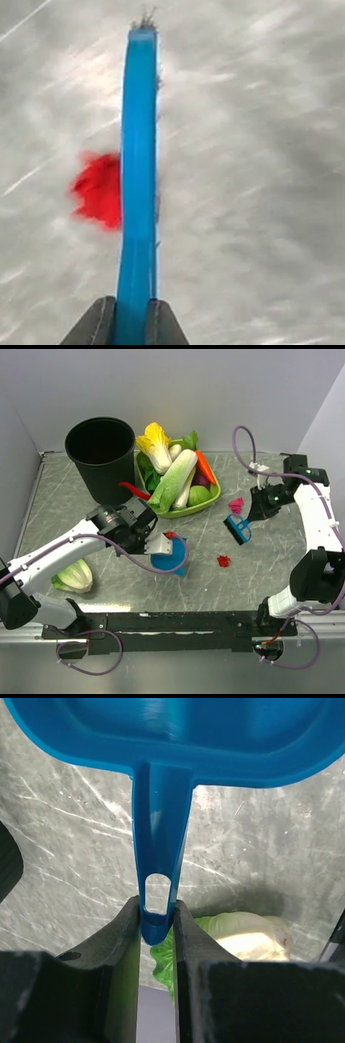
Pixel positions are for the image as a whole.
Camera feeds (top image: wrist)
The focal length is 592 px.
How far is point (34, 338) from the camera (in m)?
0.40
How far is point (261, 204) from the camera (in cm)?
31.9
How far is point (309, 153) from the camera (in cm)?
30.3
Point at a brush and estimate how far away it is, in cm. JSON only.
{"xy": [140, 217], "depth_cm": 15.2}
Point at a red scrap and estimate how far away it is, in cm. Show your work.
Position in the image: (95, 189)
Opposite edges: (95, 155), (95, 222)
Size in pixels = 222 - 155 = 67 px
Physical size ≈ 3.9 cm
Distance from the camera = focal length × physical size / size in pixels = 592 × 3.9 / 67 = 34.5 cm
